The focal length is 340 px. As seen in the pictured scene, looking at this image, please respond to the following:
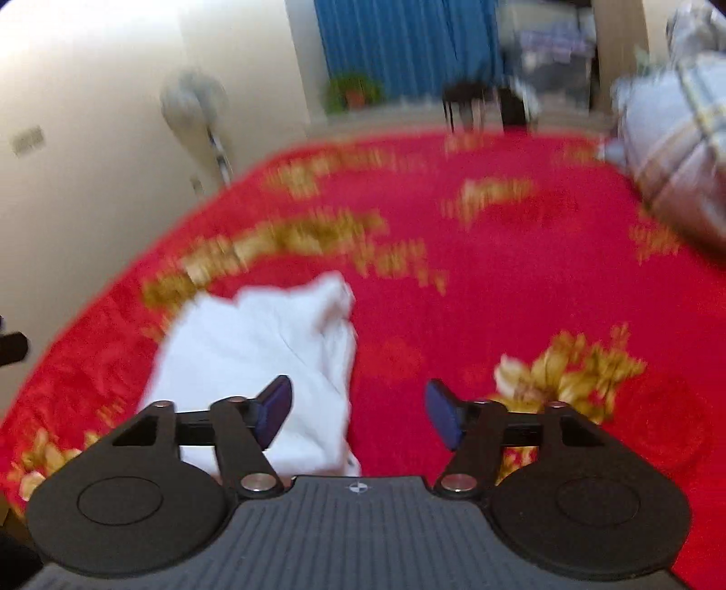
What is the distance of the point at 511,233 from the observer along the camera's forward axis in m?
0.571

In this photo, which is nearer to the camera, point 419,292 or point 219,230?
point 419,292

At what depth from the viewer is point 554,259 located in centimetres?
48.7

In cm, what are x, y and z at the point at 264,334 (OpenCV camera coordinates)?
(-10.5, 3.4, 36.9)

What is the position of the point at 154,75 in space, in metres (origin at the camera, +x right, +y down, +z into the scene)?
(-1.271, -1.416, 1.468)

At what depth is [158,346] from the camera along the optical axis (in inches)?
18.06

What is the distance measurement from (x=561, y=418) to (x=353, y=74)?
2.540 m

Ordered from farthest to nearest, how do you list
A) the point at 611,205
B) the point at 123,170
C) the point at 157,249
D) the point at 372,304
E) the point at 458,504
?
the point at 123,170 → the point at 157,249 → the point at 611,205 → the point at 372,304 → the point at 458,504

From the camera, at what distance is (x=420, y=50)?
197.1cm

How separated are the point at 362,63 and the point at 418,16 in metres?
0.586

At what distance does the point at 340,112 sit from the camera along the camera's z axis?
210.2 centimetres

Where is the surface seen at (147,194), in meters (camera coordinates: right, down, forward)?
(-1.247, -0.639, 1.651)

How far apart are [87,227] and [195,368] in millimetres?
1575

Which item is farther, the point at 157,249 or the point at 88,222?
the point at 88,222

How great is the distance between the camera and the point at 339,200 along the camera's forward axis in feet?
2.700

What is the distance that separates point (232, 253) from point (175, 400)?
0.437 metres

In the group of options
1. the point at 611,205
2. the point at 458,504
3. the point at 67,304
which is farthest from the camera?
the point at 67,304

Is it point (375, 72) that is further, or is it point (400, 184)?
point (375, 72)

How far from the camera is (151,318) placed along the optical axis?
527 millimetres

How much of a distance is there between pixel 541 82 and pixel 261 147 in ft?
6.069

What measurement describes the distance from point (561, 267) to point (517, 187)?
1.253 ft

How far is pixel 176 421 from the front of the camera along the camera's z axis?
0.255ft

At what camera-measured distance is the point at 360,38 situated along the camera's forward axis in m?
1.999
